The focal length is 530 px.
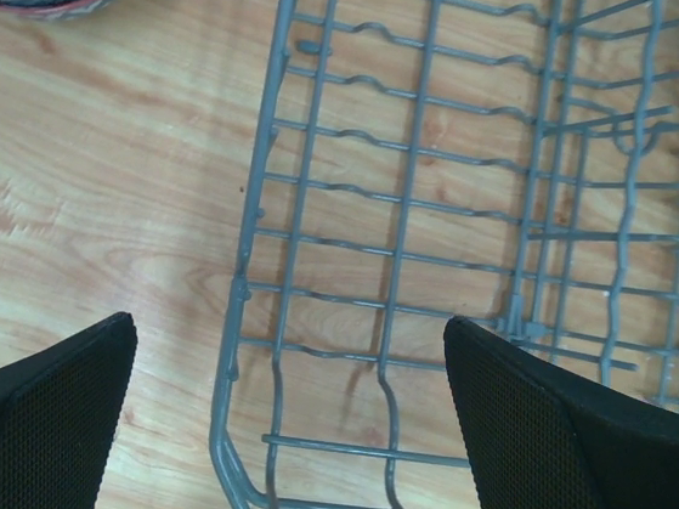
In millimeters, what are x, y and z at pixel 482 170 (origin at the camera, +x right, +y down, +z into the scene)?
(80, -47, 305)

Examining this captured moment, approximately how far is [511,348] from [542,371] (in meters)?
0.013

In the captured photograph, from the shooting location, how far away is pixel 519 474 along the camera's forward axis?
0.337ft

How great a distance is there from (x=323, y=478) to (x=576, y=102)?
255 mm

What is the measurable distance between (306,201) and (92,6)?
0.136 m

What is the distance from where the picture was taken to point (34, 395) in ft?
0.283

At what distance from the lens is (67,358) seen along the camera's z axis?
3.95 inches

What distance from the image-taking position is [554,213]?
1.026ft

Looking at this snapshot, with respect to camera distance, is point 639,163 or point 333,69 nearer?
point 333,69

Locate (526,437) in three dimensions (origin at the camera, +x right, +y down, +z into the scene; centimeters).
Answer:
(3.4, 3.4, 10.0)

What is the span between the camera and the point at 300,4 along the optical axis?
0.928 feet

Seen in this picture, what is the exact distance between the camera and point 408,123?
11.62 inches

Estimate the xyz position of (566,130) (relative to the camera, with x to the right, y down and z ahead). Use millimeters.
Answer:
(129, -71, 314)

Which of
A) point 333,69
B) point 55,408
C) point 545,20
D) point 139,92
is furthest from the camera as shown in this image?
point 545,20

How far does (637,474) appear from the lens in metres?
0.070

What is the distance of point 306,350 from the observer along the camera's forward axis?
0.280 m

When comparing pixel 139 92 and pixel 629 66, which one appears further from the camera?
pixel 629 66

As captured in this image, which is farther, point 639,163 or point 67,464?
point 639,163

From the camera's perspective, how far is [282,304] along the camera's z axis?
0.278 meters

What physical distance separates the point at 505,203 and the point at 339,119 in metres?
0.106

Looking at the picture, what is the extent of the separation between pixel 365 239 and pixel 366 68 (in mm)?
94

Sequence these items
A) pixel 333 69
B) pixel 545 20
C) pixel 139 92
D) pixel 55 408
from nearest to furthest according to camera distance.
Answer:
1. pixel 55 408
2. pixel 139 92
3. pixel 333 69
4. pixel 545 20

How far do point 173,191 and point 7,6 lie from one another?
10.8cm
